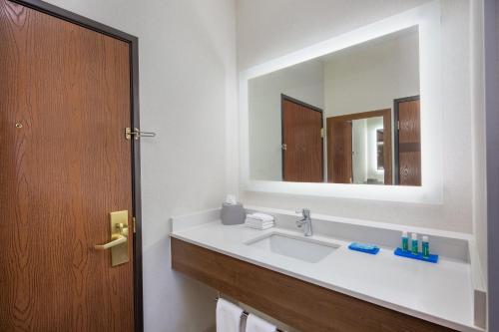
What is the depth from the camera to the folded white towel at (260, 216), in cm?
157.5
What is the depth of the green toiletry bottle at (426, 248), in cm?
105.9
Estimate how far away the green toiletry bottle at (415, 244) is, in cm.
107.8
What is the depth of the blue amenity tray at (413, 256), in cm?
106.2
